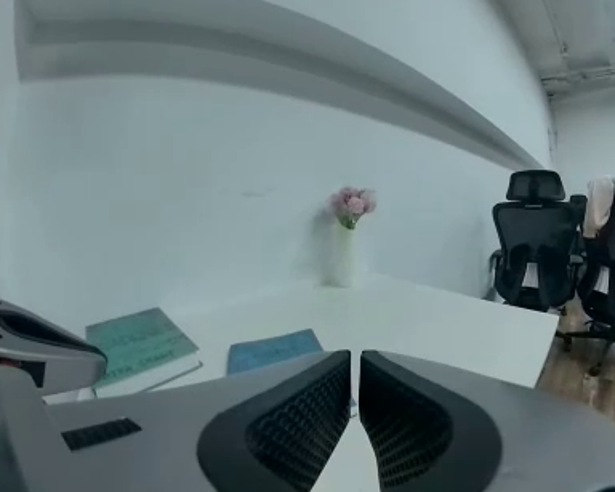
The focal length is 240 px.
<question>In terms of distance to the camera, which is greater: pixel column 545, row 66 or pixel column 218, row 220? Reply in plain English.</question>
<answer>Pixel column 545, row 66, by depth.</answer>
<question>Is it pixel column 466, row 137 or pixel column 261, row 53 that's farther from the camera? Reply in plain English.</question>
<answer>Probably pixel column 466, row 137.</answer>
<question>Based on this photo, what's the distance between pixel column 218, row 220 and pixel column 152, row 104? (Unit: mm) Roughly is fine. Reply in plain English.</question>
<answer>~309 millimetres</answer>
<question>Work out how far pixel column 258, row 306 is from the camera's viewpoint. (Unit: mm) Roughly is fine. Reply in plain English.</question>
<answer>The depth is 610 millimetres.</answer>
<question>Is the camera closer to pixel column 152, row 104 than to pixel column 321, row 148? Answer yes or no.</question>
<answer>yes</answer>
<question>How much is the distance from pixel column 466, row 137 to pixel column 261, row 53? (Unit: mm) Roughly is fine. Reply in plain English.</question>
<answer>~1230 millimetres</answer>
